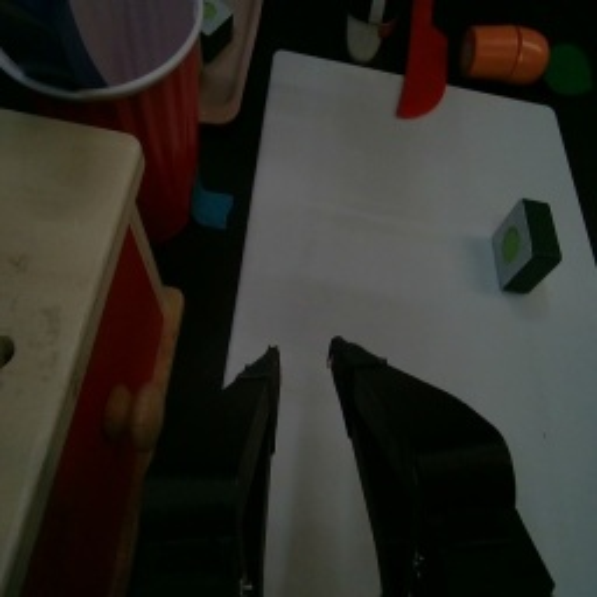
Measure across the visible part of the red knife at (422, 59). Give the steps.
True size ≈ 3.3 cm
Edges: (409, 58), (446, 63)
Size in the image = sqrt((446 - 409)^2 + (63 - 58)^2) = 37 px
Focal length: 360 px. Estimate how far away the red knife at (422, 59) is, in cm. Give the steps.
Distance from the camera = focal length * true size / size in the image = 360 * 3.3 / 37 = 32.1 cm
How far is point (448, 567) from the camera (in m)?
0.064
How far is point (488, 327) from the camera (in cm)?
22.2
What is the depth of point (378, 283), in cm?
22.7
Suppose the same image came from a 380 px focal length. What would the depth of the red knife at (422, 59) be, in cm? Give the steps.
Distance from the camera = focal length * true size / size in the image = 380 * 3.3 / 37 = 33.9 cm
